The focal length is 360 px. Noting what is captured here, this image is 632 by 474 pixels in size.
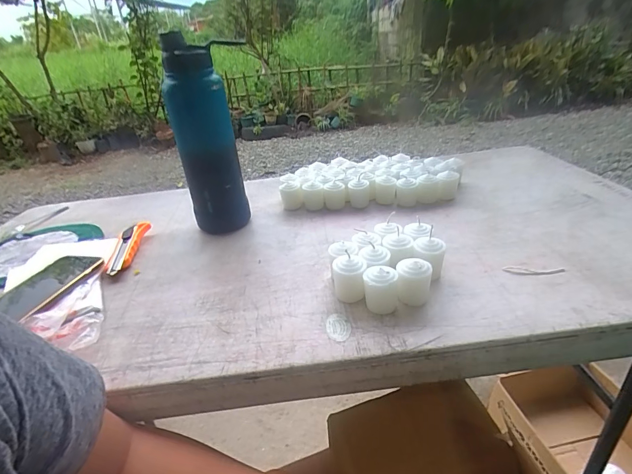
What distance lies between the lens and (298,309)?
0.419m

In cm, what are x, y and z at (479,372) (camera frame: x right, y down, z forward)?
(16.8, 13.9, 37.3)

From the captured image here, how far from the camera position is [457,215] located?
602 mm

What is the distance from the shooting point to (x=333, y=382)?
361 mm

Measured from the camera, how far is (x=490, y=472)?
38.5 cm

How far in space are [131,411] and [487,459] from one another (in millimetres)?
363

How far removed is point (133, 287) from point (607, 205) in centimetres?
73.1

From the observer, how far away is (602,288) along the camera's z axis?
40.8 cm

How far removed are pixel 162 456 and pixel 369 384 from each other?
204 millimetres

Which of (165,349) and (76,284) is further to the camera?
(76,284)

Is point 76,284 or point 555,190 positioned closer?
point 76,284

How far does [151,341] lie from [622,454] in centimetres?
116.5

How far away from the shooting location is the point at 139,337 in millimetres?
402

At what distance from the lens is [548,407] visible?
1.035 metres

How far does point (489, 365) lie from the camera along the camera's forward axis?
14.52 inches

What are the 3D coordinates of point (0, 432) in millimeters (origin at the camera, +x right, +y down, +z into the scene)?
(-159, 99, 183)

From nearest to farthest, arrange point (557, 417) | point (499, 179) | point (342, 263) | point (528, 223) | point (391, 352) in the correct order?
point (391, 352) < point (342, 263) < point (528, 223) < point (499, 179) < point (557, 417)

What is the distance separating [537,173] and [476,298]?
1.507 ft

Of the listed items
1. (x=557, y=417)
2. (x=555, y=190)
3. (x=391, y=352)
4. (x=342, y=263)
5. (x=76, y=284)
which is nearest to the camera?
(x=391, y=352)

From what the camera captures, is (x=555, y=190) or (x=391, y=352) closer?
(x=391, y=352)

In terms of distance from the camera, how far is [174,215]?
68.6cm

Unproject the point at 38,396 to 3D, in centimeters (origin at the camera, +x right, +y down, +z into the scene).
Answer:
(-16.7, 9.7, 21.9)

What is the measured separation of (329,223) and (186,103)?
0.920ft
